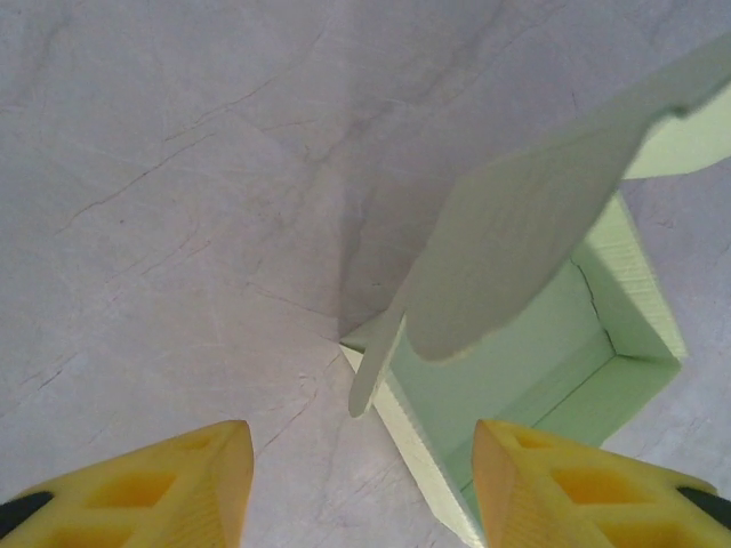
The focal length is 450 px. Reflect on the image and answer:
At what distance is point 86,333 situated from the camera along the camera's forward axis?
170mm

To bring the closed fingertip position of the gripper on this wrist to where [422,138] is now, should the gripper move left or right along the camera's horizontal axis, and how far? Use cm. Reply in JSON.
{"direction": "right", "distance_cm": 3.1}

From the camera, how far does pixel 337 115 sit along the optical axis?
8.26 inches

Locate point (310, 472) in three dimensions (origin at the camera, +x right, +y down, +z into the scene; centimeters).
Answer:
(-2.2, 8.9, 20.1)

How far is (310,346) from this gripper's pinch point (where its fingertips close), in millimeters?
112

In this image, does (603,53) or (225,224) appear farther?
(603,53)

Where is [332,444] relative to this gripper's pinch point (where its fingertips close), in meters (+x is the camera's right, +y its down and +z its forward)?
(-0.013, 0.043, 0.113)

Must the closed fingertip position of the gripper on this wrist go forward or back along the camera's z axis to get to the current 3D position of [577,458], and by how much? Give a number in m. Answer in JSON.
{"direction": "back", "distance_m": 0.021}

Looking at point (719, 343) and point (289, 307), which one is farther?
point (719, 343)

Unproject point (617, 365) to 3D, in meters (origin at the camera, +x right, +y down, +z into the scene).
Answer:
(0.150, 0.053, 0.259)

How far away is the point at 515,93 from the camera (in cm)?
24.9

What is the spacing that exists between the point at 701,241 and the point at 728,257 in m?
0.031

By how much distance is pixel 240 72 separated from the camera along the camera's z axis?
0.194 meters

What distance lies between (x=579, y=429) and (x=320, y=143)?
195 millimetres

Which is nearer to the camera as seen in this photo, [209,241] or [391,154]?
[209,241]

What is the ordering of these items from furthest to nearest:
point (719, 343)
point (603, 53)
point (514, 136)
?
point (719, 343)
point (603, 53)
point (514, 136)

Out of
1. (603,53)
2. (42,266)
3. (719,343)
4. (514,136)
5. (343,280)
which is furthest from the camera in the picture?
(719,343)

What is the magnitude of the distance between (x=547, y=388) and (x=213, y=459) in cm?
22.5

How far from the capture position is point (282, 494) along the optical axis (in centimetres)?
19.6

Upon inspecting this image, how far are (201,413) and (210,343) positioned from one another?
29 mm

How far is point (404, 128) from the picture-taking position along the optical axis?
0.223 meters

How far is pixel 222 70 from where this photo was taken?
0.627ft

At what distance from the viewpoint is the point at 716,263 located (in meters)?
0.311

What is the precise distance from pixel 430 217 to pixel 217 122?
0.357 ft

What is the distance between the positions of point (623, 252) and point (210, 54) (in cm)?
22.3

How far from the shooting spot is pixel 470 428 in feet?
0.763

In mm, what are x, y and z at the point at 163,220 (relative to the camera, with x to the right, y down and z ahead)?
(-79, -22, 181)
